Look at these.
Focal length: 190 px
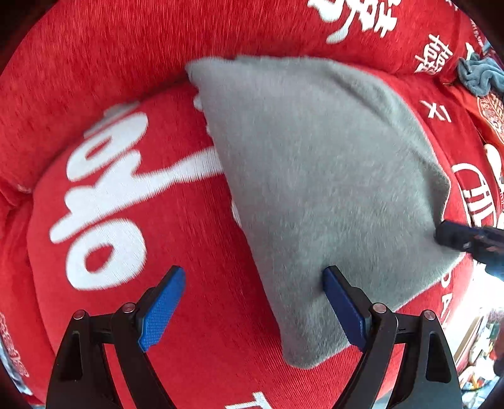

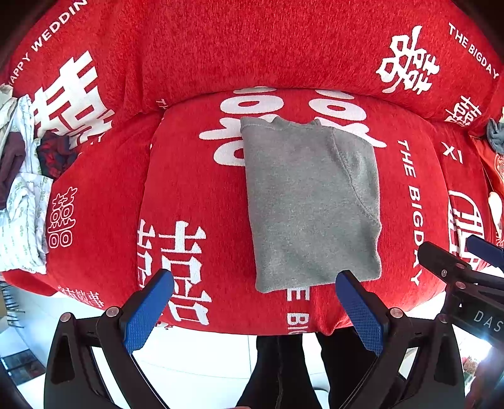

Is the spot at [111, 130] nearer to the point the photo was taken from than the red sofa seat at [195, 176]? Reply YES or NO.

NO

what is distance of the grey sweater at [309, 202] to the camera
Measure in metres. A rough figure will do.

Around 0.29 m.

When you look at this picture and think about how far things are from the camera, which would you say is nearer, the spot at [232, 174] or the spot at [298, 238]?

Pretty sure it's the spot at [298, 238].

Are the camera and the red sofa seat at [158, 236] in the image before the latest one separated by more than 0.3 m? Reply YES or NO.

NO

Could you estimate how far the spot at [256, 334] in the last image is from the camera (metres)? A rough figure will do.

The spot at [256, 334] in the last image sits about 0.33 m away.

